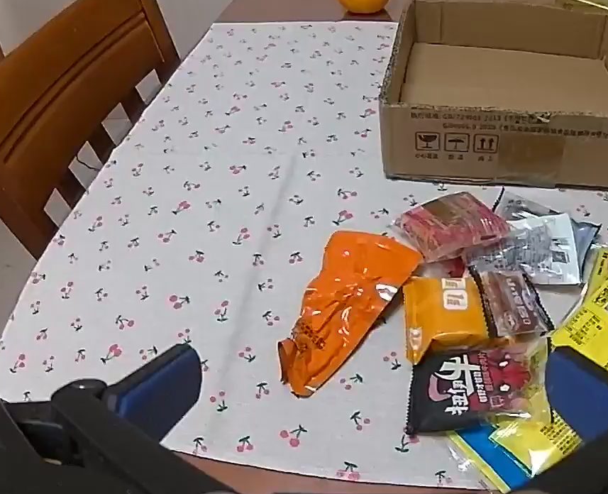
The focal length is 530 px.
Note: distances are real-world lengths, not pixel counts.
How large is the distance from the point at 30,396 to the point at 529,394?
35.1 cm

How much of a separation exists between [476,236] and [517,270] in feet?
0.149

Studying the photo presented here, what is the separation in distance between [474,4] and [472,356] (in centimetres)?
43.4

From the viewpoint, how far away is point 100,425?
83 millimetres

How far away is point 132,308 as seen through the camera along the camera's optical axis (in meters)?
0.403

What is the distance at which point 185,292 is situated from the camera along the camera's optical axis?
407 millimetres

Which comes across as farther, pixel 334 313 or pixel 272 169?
pixel 272 169

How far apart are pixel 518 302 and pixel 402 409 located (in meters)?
0.104

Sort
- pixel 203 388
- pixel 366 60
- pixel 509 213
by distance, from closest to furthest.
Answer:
pixel 203 388
pixel 509 213
pixel 366 60

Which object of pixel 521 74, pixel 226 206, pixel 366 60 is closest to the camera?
pixel 226 206

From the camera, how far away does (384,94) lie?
41.2cm

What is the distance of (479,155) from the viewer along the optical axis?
41.7 centimetres

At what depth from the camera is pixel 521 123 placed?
15.10 inches

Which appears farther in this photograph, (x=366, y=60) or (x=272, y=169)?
(x=366, y=60)

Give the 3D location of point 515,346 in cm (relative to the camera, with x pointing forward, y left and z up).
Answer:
(30.8, -13.0, -6.3)

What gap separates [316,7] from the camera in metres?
0.738

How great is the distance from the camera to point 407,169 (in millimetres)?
446

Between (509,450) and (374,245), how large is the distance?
0.177 m

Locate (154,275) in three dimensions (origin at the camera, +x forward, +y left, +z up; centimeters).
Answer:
(42.4, 12.4, -2.3)

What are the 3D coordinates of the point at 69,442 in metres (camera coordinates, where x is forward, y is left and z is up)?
(0.088, 0.045, -0.037)

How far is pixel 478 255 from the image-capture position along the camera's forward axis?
36.8 cm

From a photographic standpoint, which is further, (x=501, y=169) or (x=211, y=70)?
(x=211, y=70)

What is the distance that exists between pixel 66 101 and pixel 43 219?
0.152 metres
